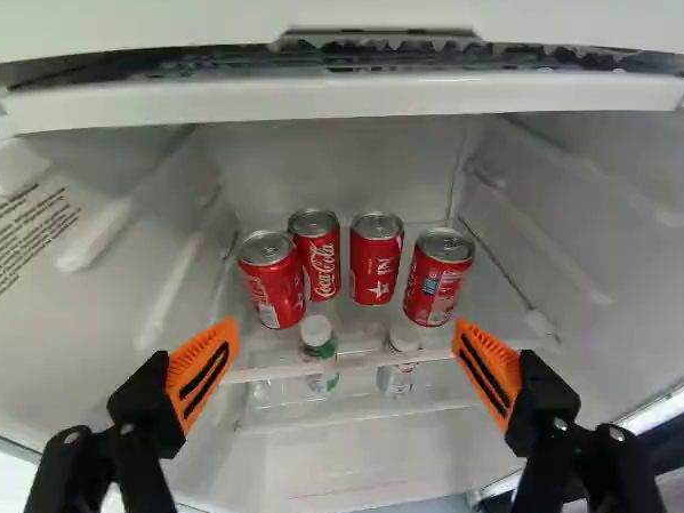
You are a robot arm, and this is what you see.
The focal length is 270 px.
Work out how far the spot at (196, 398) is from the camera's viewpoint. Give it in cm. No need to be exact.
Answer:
That's 13 cm.
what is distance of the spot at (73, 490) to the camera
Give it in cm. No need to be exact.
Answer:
It's roughly 8 cm from the lens.
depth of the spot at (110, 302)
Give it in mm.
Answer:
I'd estimate 183 mm.
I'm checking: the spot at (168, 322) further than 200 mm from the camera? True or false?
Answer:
True
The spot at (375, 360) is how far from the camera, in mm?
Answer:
Roughly 284 mm.
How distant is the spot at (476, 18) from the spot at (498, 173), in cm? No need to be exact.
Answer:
Best guess: 31 cm.
